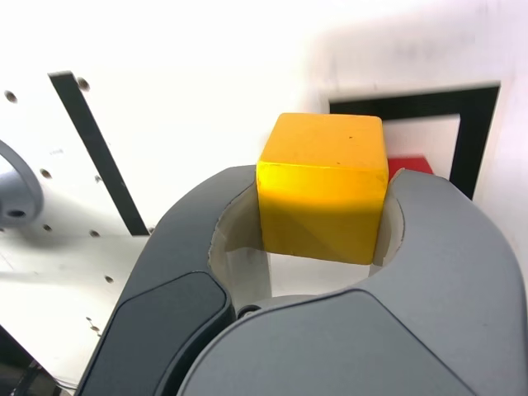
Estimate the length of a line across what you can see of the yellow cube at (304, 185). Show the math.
True size ~ 3.9 cm
Endpoints: (257, 182), (385, 191)
Size in pixels = sqrt((385 - 257)**2 + (191 - 182)**2) = 128 px
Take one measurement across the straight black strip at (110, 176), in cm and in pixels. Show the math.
True size ~ 14.7 cm
Endpoints: (60, 74), (140, 235)
Size in pixels = sqrt((140 - 60)**2 + (235 - 74)**2) = 180 px
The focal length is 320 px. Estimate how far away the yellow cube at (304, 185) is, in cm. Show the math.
Distance from the camera = focal length * true size / size in pixels = 320 * 3.9 / 128 = 9.8 cm
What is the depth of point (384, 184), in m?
0.094
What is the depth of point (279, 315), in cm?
6.0
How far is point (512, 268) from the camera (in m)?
0.064
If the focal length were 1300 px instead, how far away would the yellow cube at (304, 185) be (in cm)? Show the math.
Distance from the camera = focal length * true size / size in pixels = 1300 * 3.9 / 128 = 39.6 cm
